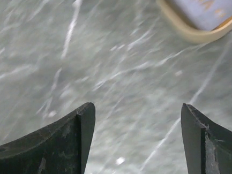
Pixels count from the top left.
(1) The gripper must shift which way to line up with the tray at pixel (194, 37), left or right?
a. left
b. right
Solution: b
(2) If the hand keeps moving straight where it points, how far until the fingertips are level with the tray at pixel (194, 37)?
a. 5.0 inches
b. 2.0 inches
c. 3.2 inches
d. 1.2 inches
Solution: a
